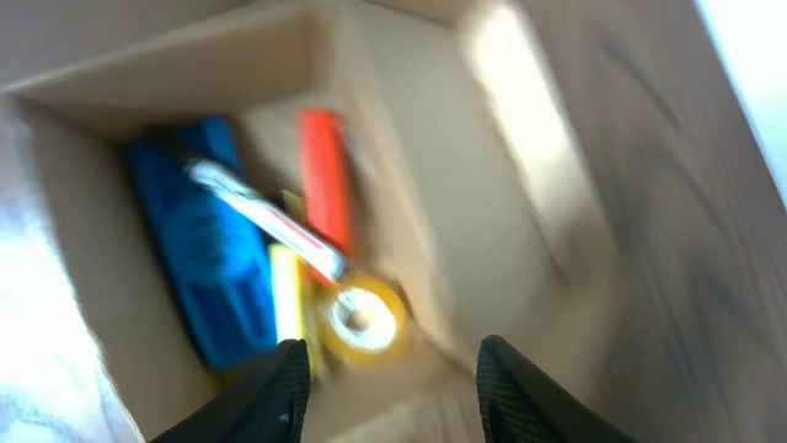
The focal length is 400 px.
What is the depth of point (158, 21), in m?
0.26
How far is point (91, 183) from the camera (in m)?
0.20
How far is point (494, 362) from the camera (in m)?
0.08
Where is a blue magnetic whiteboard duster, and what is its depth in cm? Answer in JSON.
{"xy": [214, 251], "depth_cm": 23.3}
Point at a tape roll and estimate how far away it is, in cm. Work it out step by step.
Location: (364, 311)
Opposite edges: (365, 276), (365, 364)
Apparent size = 364 - 276 = 88 px
Actual size ≈ 5.6 cm
Depth = focal length · actual size / apparent size = 400 · 5.6 / 88 = 25.5 cm
